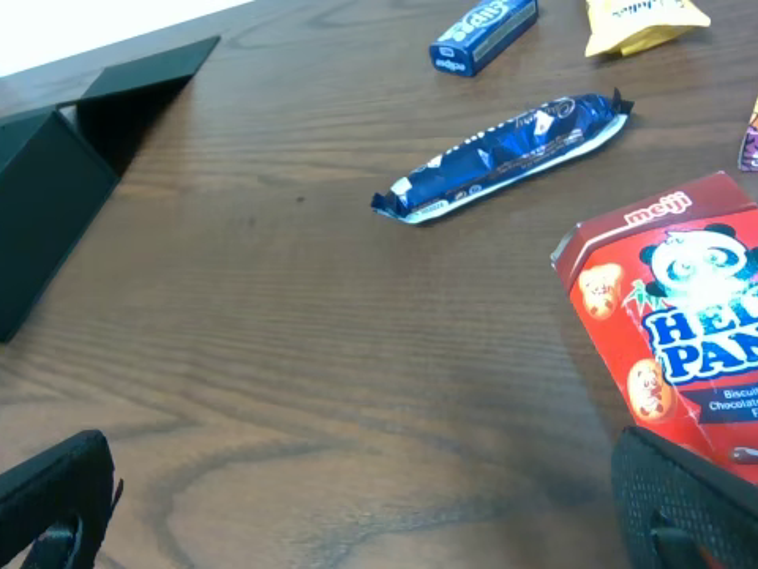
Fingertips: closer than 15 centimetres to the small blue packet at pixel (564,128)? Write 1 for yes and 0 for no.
0

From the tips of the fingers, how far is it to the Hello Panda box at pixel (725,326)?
About 141 millimetres.

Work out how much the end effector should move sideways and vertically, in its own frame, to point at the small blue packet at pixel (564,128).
Right by 111 millimetres and up by 32 millimetres.

